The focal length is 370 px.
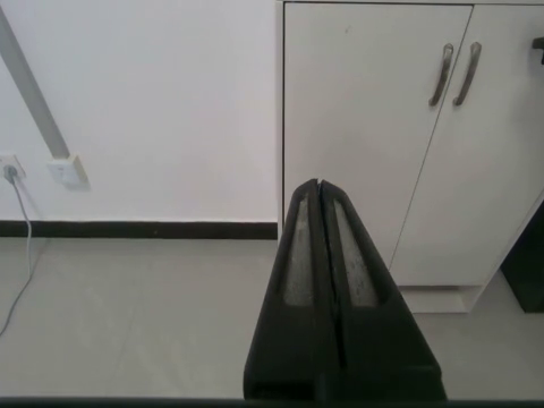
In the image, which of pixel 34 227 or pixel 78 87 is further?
pixel 34 227

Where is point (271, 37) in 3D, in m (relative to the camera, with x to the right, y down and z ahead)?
(-0.001, -0.322, 0.727)

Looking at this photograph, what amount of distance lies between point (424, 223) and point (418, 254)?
0.100 metres

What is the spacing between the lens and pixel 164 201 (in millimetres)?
1057

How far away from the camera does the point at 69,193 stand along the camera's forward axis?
1.047 meters

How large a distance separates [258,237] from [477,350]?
65.4 cm

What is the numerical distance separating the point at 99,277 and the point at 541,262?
1.150m

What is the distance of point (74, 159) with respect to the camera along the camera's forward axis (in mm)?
952

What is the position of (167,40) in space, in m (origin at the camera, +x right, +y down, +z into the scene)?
(-0.210, -0.329, 0.760)

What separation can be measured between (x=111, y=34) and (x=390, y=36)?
0.563 metres

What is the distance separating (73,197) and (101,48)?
46.4cm

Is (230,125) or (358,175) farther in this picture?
(230,125)

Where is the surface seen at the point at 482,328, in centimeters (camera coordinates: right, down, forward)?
(54.5, 32.2, 93.3)

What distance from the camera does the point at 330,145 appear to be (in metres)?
0.584

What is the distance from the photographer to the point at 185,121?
2.895 feet

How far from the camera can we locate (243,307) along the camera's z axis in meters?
0.981

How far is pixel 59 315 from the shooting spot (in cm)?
98.3

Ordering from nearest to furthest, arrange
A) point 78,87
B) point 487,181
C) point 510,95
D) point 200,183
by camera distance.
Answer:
point 510,95 < point 487,181 < point 78,87 < point 200,183

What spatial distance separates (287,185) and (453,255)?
1.387ft

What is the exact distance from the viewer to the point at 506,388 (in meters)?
0.826

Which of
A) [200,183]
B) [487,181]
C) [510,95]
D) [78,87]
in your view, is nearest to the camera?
[510,95]

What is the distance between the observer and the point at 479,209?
2.244 feet

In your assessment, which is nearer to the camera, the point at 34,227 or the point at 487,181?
the point at 487,181
